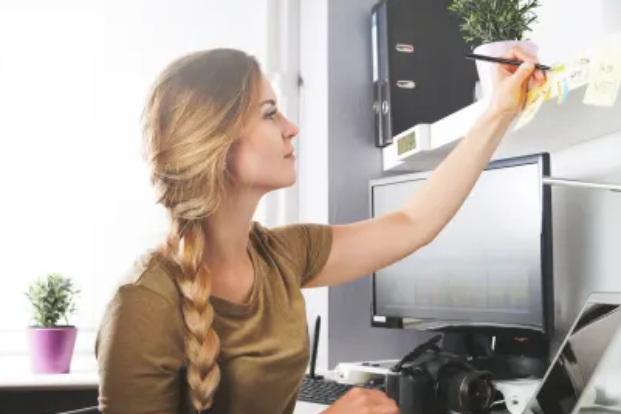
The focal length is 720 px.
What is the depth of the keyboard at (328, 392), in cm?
159.5
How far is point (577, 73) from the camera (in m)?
1.07
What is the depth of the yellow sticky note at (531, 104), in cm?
117.3
